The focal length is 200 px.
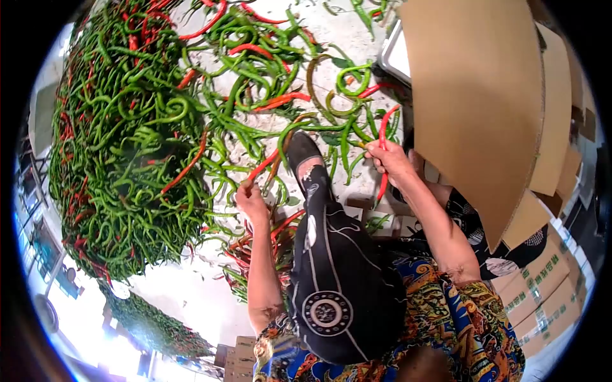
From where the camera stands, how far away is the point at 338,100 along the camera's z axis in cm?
44.3

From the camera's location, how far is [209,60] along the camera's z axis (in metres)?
0.360

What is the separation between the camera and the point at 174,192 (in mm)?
504

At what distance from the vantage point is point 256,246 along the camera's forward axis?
0.412m

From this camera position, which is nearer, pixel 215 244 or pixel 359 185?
pixel 359 185

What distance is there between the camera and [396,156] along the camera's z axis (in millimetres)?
358

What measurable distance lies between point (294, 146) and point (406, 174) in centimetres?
27.4

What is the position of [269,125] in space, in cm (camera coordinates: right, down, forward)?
(-10.8, -17.4, 47.5)

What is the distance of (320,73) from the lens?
404 millimetres

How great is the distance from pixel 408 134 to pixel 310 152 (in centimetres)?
28.1

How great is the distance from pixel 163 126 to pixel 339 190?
550 mm

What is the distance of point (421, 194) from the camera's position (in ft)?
1.075

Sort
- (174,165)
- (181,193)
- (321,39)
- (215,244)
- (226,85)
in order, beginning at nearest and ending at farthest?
(321,39) < (226,85) < (174,165) < (181,193) < (215,244)

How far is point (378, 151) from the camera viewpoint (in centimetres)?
38.8

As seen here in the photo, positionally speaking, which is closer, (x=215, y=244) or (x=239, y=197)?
(x=239, y=197)

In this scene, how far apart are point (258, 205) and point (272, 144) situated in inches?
6.51

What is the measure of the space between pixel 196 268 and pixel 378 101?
1.024 meters

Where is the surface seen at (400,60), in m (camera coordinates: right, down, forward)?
(0.182, -0.273, 0.303)

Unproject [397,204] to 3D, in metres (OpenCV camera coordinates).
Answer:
(0.286, 0.039, 0.611)

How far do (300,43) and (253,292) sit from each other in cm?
57.7

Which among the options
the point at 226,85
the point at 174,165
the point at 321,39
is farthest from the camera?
the point at 174,165

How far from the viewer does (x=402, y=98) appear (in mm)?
436

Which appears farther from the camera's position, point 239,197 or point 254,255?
point 239,197
